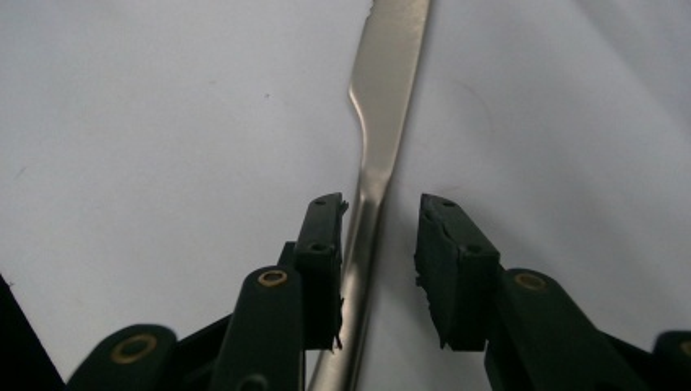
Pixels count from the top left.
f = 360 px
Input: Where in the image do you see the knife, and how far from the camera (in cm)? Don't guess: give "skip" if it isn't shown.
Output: 388,74, 12.1 cm
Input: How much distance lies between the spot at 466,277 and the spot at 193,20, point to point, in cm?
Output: 13.3
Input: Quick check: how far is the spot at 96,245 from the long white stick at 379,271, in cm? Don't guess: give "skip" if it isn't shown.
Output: skip
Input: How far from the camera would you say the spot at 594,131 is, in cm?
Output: 11.1
